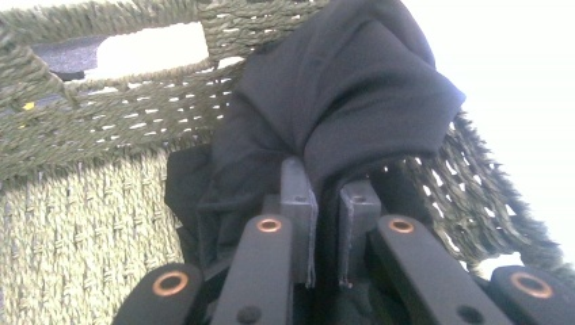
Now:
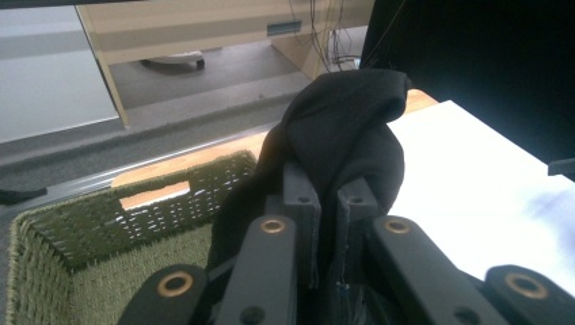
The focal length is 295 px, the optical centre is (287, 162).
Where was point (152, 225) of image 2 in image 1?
[137, 123]
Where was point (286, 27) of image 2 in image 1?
out of view
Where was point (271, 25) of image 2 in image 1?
out of view
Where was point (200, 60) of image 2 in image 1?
out of view
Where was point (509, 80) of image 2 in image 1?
out of view
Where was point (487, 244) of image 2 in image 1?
out of view
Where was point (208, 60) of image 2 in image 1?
out of view
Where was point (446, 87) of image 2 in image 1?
out of view
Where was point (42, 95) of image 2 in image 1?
out of view
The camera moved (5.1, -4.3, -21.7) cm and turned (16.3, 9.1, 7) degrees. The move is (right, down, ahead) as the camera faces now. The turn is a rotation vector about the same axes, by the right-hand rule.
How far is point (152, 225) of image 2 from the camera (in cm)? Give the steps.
In image 1: (137, 123)
Lens distortion: small
Without the rotation = (137, 123) rotated by (-16.3, -9.1, -7) degrees = (71, 232)
Shift in x = 71 − 152 = -81 px
Pixels from centre = 71 − 287 = -216 px
Depth = (focal length × move right − pixels from centre × move ahead) / shift = (295 × 5.1 − (-216) × (-21.7)) / (-81) = (1504.5 − 4687.2) / (-81) = -3182.7 / (-81) = 39.3 cm
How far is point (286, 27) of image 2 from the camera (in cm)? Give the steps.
In image 1: out of view, so can't triangulate
Depth ≈ 158.2 cm
